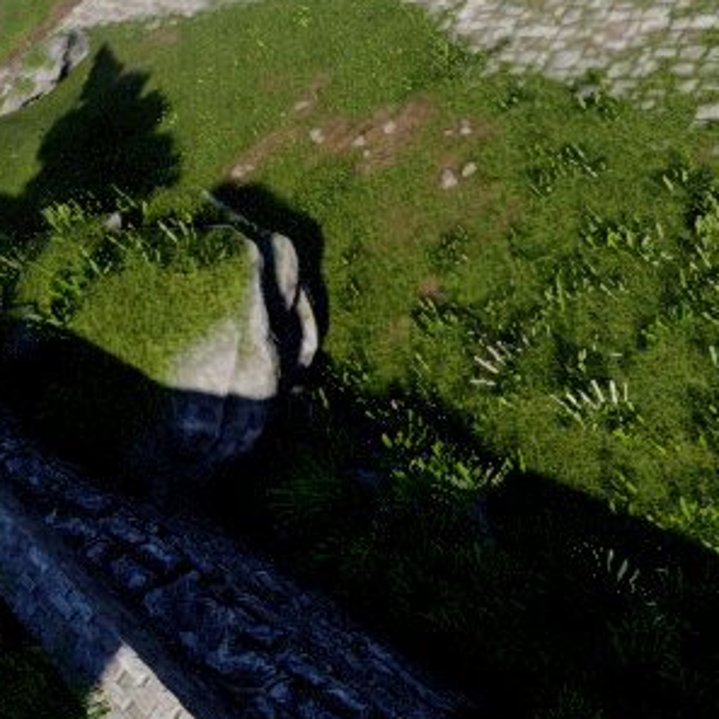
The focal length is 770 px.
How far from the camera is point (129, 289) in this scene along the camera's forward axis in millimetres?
10122

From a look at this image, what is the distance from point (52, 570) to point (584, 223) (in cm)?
901

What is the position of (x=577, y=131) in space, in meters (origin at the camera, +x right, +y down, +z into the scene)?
(3.29, -3.62, 13.07)

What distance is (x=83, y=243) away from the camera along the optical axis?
11095 mm

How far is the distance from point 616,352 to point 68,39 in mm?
23406

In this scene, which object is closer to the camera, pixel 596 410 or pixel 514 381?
pixel 596 410

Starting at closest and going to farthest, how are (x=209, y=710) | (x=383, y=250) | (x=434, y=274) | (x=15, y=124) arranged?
(x=209, y=710), (x=434, y=274), (x=383, y=250), (x=15, y=124)

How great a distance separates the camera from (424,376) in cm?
1177

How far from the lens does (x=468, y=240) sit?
42.1 feet

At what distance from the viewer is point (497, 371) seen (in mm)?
10311

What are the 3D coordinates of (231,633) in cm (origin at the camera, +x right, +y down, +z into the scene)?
(-110, 227, 647)

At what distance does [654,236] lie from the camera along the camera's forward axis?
1139 cm

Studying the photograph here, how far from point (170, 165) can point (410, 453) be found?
446 inches

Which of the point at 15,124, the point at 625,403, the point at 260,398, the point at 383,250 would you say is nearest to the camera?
the point at 260,398

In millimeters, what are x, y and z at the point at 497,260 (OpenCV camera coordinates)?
(1963, -1529, 12361)

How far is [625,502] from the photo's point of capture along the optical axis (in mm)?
9603

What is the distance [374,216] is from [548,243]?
131 inches

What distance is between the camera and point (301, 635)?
679cm

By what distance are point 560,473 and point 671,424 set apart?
52.0 inches

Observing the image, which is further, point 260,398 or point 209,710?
point 260,398

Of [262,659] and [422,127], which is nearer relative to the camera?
[262,659]

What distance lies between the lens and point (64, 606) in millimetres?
5726

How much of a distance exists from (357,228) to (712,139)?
5.43m
